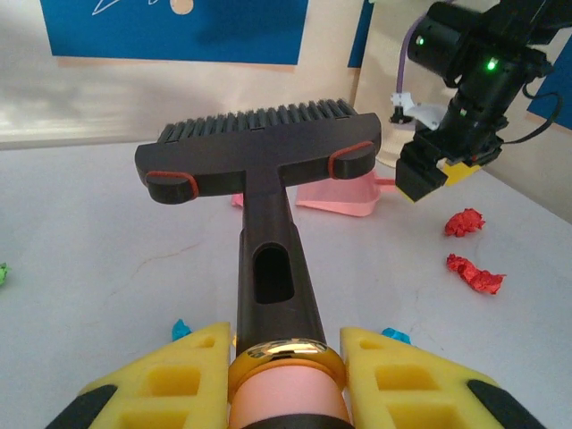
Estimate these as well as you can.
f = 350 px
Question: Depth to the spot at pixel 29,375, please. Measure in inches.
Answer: 10.9 in

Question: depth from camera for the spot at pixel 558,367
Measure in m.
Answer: 0.366 m

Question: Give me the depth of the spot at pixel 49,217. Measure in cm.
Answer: 42.3 cm

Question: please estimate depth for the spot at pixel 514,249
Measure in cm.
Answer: 52.6 cm

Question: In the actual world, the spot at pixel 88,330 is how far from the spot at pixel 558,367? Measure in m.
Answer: 0.470 m

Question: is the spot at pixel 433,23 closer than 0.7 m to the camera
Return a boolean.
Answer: true

